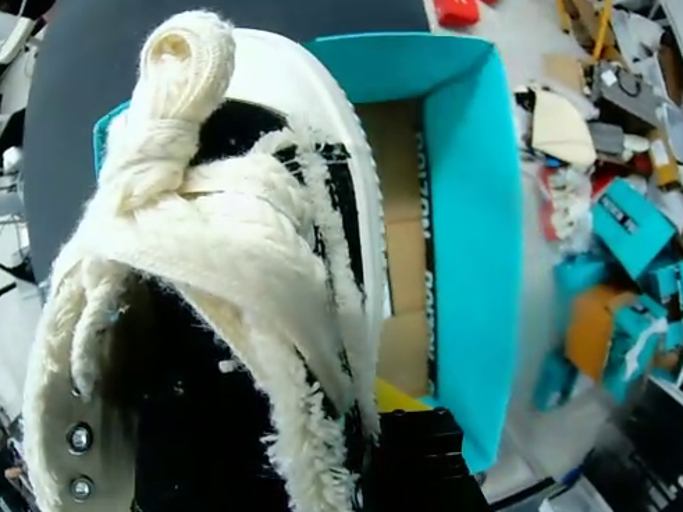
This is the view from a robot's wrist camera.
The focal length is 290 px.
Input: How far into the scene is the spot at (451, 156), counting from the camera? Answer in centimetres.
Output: 23.7
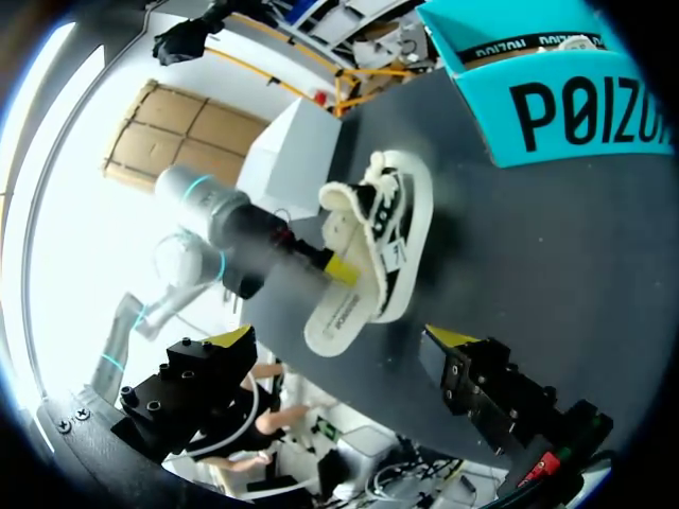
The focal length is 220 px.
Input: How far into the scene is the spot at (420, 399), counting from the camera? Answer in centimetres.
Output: 23.3
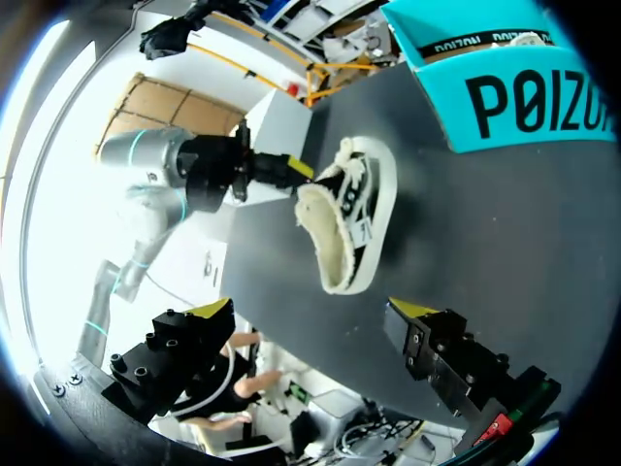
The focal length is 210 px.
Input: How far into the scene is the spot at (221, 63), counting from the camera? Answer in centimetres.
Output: 141.1
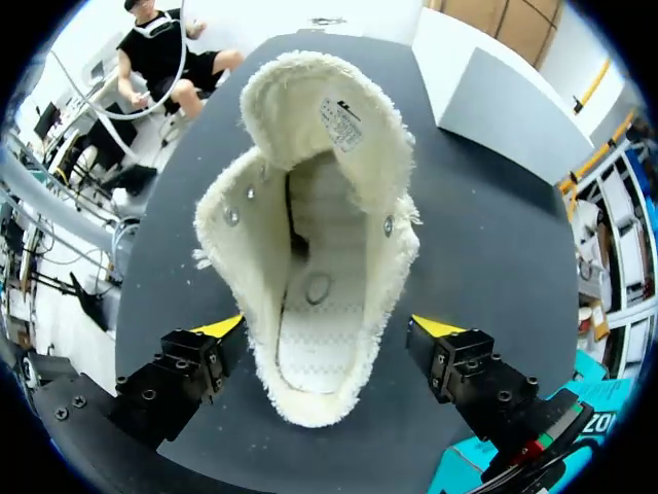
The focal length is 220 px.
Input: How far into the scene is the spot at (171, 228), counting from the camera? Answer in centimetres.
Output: 18.8
